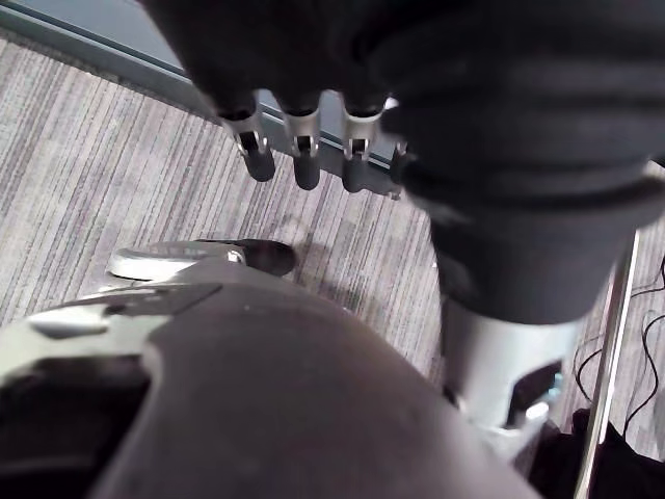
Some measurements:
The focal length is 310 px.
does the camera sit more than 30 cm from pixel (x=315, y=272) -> Yes.
